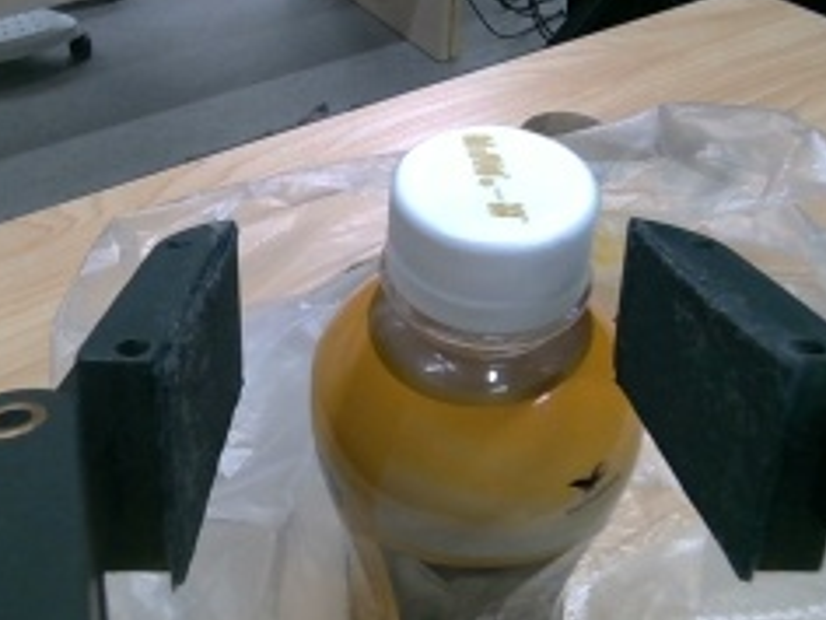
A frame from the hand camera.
A grasp on the white cap requires a jaw opening of about 2.8 cm.
